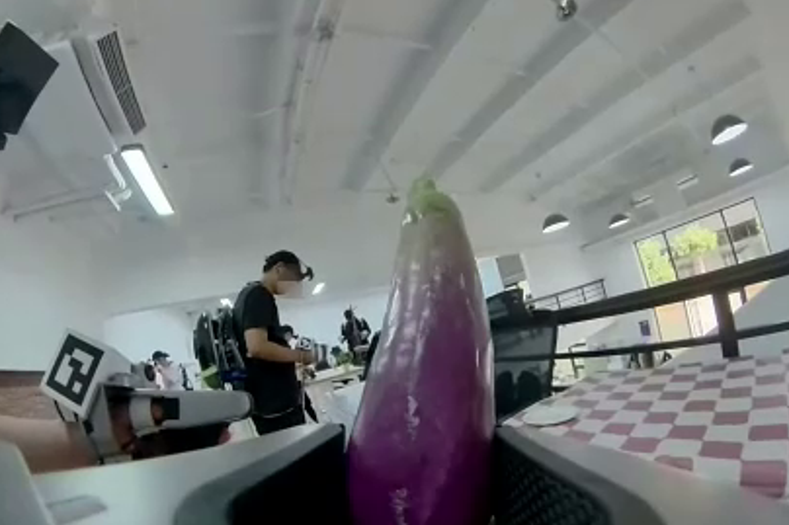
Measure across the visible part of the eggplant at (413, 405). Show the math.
Actual size ≈ 4.1 cm
Opposite edges: (361, 400), (495, 414)
Size in the image = √((495 - 361)² + (414 - 400)²) = 135 px
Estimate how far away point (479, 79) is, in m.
3.11
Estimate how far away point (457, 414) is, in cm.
7.9
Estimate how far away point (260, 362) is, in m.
1.74
